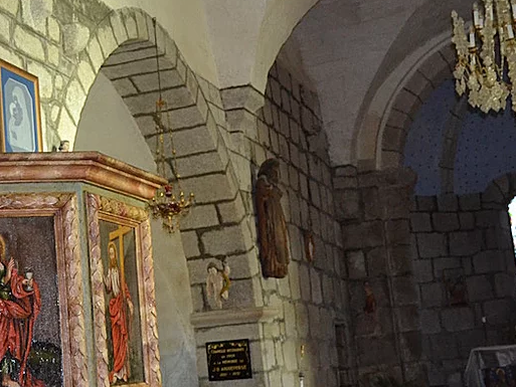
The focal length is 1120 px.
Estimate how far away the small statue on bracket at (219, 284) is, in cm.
818.8
